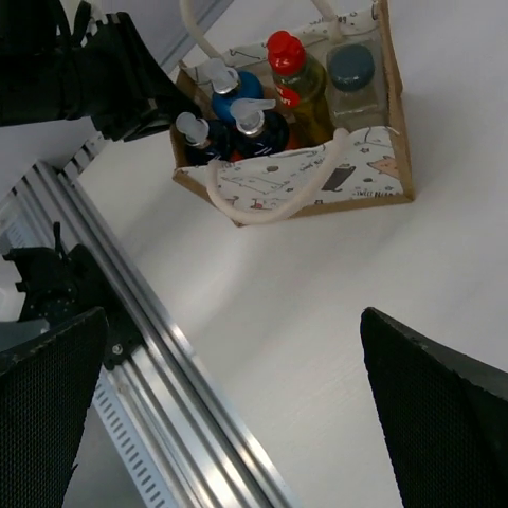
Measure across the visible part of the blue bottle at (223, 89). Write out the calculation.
Actual size ≈ 4.4 cm
Opposite edges: (212, 100), (245, 71)
Size in the image = sqrt((245 - 212)^2 + (100 - 71)^2) = 44 px
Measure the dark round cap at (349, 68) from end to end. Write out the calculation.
Actual size ≈ 3.4 cm
Opposite edges: (331, 76), (373, 59)
Size in the image = sqrt((373 - 331)^2 + (76 - 59)^2) = 45 px
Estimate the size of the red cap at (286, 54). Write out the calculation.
Actual size ≈ 3.4 cm
Opposite edges: (269, 38), (300, 68)
Size in the image = sqrt((300 - 269)^2 + (68 - 38)^2) = 43 px
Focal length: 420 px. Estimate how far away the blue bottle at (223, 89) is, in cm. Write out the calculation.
Distance = focal length * actual size / size in the image = 420 * 4.4 / 44 = 42.0 cm
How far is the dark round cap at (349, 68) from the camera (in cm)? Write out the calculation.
Distance = focal length * actual size / size in the image = 420 * 3.4 / 45 = 31.7 cm
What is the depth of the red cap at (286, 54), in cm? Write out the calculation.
Distance = focal length * actual size / size in the image = 420 * 3.4 / 43 = 33.2 cm
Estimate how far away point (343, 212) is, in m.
0.49
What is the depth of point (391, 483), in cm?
41.3
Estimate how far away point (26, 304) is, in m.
0.47
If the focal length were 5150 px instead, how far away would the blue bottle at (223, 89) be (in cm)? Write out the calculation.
Distance = focal length * actual size / size in the image = 5150 * 4.4 / 44 = 515.0 cm
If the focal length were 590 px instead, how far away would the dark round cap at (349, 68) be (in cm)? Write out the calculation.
Distance = focal length * actual size / size in the image = 590 * 3.4 / 45 = 44.6 cm
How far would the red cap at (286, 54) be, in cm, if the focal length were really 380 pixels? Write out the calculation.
Distance = focal length * actual size / size in the image = 380 * 3.4 / 43 = 30.0 cm
